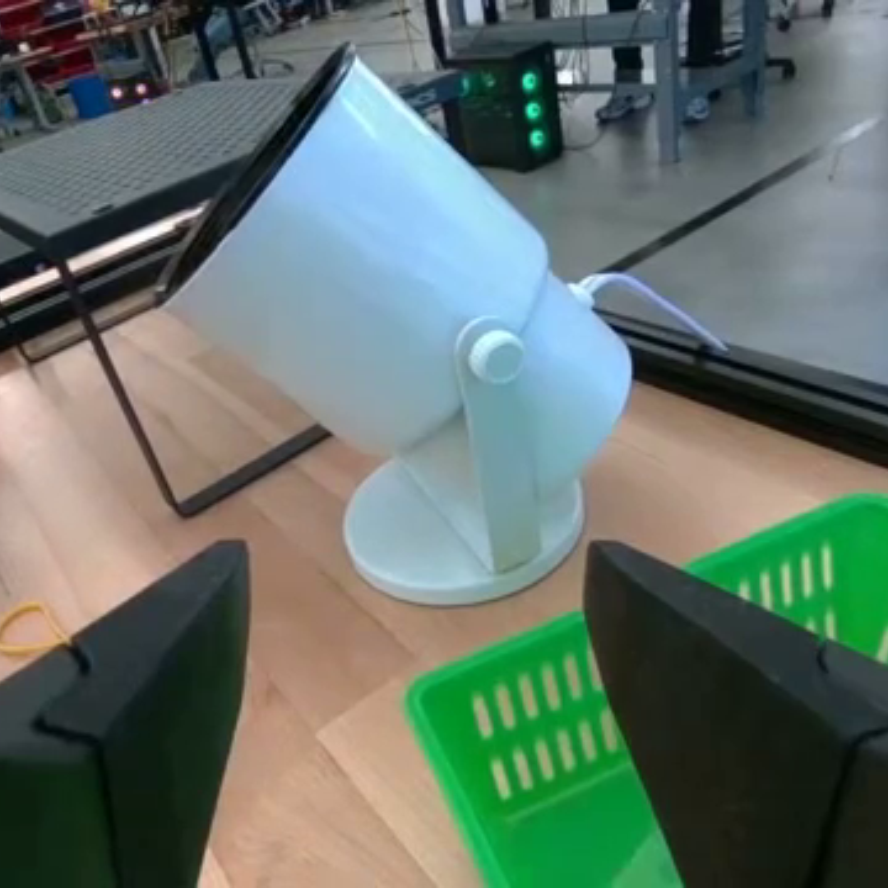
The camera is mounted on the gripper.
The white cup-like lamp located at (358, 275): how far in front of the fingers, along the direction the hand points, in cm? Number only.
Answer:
14.2
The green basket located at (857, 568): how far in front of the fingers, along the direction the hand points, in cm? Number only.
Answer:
11.2
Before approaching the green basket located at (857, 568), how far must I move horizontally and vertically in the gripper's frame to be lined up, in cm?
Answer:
13.8 to the right / 6.2 down
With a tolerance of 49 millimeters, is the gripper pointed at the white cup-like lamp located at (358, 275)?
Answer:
yes
